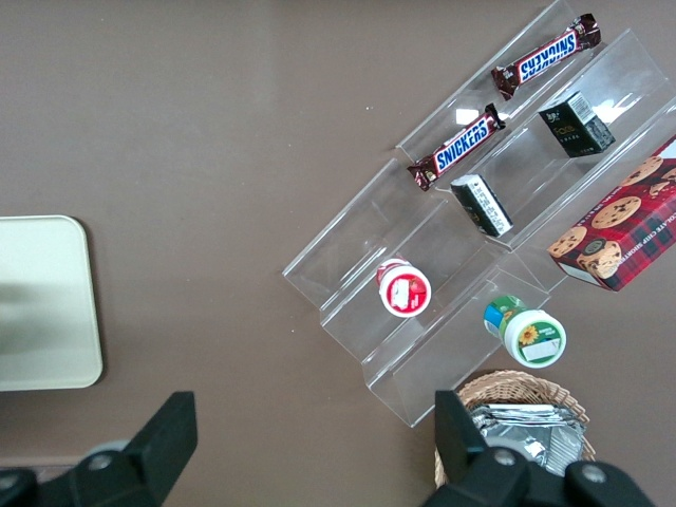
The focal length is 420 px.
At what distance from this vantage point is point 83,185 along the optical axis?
1.920ft

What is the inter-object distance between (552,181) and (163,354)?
0.615 meters

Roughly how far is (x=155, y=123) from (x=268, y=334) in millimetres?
336

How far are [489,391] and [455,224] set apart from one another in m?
0.251

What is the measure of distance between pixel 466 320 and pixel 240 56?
458mm

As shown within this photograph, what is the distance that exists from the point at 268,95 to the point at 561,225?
40.8 cm

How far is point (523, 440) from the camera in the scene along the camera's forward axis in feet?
1.976

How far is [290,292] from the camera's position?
0.615m

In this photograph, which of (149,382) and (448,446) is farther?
(149,382)

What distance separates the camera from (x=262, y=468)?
2.133 feet

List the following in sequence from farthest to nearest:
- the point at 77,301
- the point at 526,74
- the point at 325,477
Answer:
the point at 325,477, the point at 77,301, the point at 526,74

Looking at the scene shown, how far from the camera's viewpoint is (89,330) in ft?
2.006

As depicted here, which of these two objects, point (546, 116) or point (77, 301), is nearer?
point (546, 116)

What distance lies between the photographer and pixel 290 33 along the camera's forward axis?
0.566m

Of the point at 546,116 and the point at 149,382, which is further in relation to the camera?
the point at 149,382

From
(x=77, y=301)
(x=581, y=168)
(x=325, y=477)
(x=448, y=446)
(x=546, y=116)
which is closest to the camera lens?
(x=448, y=446)

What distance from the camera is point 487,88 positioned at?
57.5cm

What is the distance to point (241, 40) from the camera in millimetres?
565

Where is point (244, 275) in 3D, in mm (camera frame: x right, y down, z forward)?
(-145, 36, 609)

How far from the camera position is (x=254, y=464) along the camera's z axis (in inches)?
25.55

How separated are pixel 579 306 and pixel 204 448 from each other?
0.604m

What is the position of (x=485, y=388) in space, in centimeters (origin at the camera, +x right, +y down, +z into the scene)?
(20.4, 20.0, 61.0)

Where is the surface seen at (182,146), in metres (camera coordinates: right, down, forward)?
(-0.225, -0.144, 0.582)
